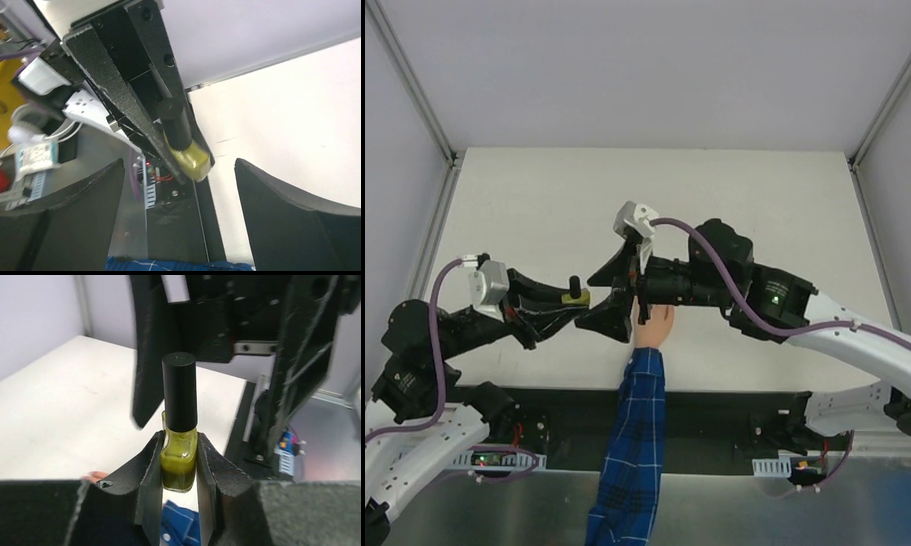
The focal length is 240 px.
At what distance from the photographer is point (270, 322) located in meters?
0.163

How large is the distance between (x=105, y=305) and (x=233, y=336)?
883 mm

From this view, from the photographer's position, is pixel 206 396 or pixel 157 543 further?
pixel 206 396

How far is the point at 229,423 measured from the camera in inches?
26.68

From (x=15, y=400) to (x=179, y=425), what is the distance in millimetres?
733

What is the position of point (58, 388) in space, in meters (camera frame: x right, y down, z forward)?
(-0.367, -0.066, 0.735)

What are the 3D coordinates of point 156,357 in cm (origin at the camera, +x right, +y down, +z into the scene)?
(-1.6, -3.6, 16.4)

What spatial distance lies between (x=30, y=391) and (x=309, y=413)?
838 millimetres

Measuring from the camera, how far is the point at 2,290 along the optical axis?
2.204 feet

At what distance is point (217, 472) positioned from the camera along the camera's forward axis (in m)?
0.087

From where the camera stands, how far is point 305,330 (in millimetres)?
110

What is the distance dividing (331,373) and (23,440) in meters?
0.908

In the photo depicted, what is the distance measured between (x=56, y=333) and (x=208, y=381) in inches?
22.88

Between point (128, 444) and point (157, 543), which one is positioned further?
point (128, 444)

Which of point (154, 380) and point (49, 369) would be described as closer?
point (154, 380)

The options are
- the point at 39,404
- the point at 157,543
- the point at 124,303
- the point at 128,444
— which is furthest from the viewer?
the point at 124,303

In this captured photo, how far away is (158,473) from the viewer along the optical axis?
0.087m

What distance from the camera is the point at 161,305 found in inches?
6.30

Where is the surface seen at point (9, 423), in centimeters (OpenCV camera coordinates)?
(-43.8, 3.2, 62.0)

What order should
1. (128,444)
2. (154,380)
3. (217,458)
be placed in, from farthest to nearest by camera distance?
(128,444), (154,380), (217,458)

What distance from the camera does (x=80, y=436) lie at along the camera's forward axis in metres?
0.604

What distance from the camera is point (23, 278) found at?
0.715m

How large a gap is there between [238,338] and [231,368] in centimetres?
72.5
